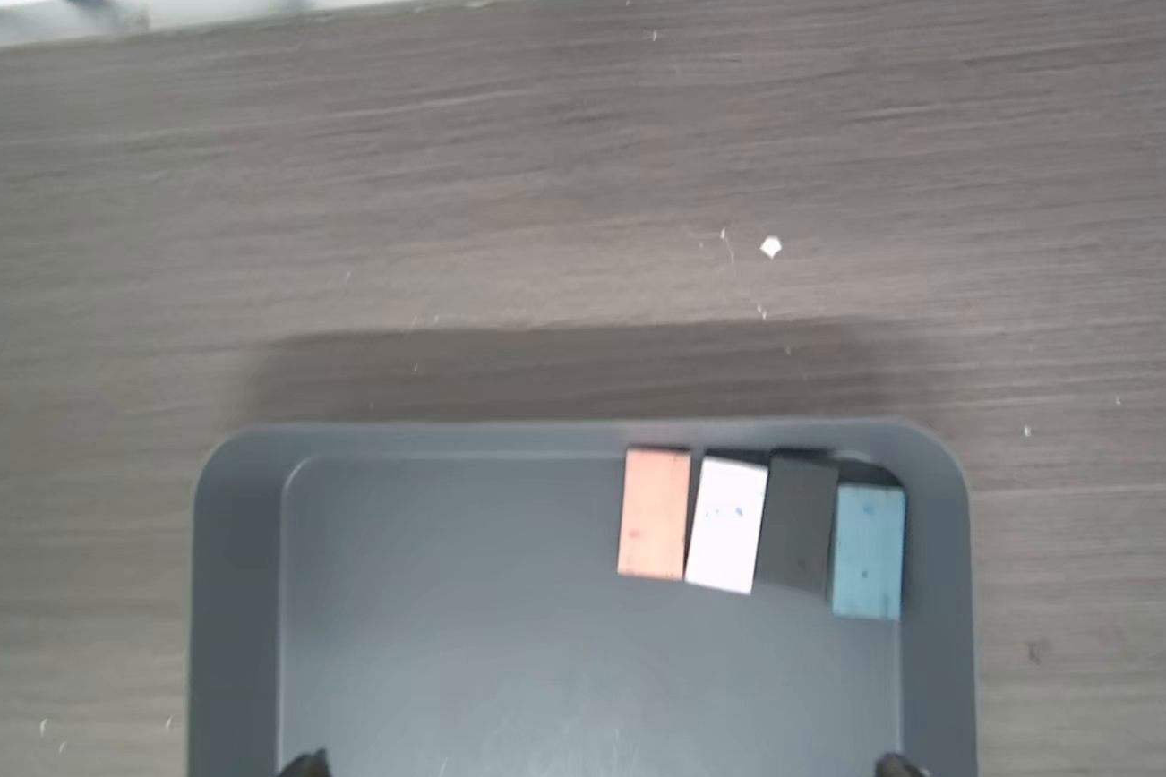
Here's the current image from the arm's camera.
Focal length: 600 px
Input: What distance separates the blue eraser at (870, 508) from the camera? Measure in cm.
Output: 22.2 centimeters
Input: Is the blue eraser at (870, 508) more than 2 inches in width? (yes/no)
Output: No
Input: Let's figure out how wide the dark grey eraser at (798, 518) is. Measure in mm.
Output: 26 millimeters
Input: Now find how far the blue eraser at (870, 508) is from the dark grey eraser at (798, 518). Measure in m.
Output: 0.026 meters
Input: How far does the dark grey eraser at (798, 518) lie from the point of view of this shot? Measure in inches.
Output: 8.8 inches
